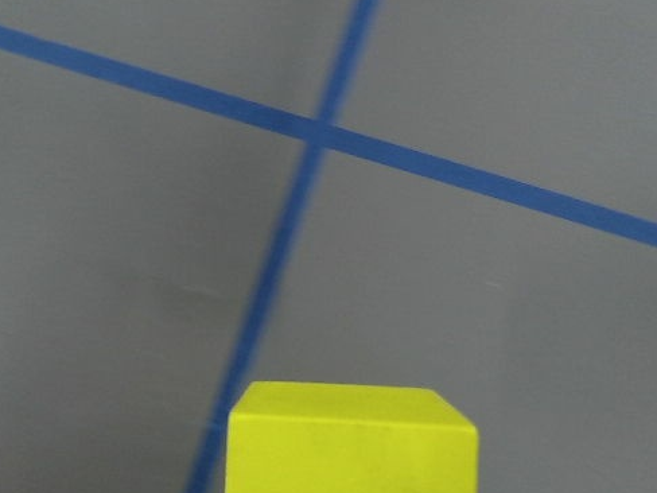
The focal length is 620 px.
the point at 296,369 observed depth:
276 mm
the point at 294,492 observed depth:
125 mm
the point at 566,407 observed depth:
278 mm
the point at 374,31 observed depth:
285 mm
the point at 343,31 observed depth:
285 mm
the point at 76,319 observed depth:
274 mm
